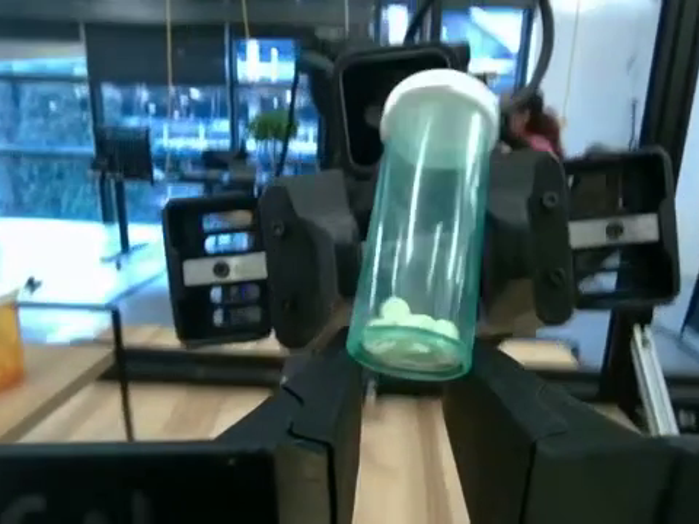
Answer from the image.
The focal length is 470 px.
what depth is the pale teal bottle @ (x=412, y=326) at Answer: Roughly 8.5 cm.
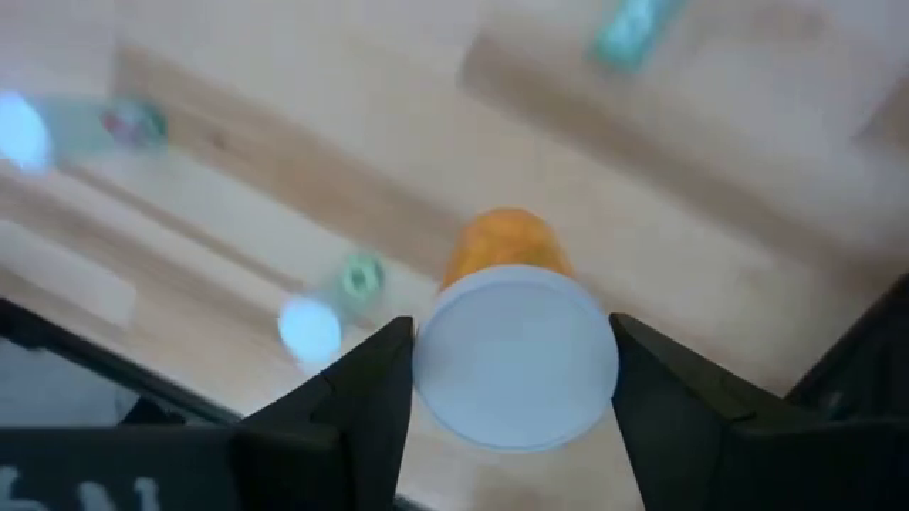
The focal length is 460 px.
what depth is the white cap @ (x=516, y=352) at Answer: Roughly 9.3 cm.
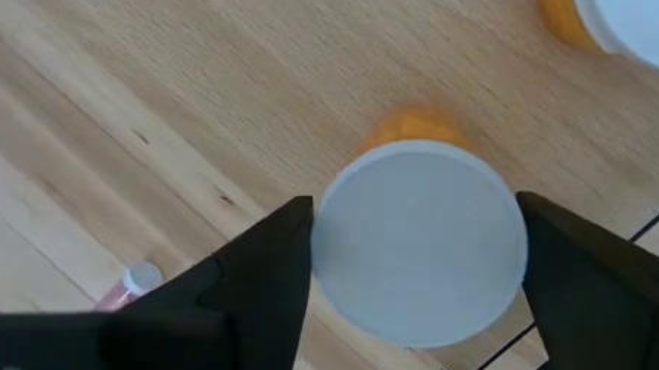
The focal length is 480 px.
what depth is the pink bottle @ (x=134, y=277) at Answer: Roughly 34.1 cm.
